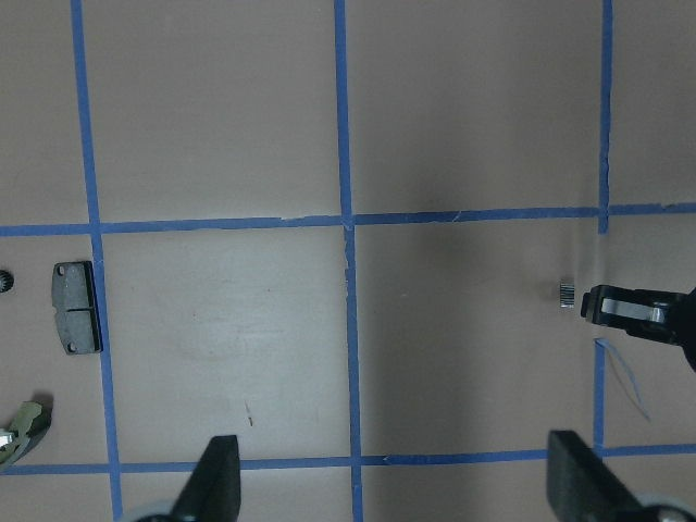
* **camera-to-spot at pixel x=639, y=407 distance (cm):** 49.8
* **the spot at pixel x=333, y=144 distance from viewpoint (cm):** 47.2
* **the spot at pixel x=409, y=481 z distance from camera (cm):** 50.5
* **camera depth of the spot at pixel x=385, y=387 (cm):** 49.6
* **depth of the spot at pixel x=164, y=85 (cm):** 46.6
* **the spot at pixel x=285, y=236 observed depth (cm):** 48.1
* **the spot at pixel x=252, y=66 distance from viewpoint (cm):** 46.5
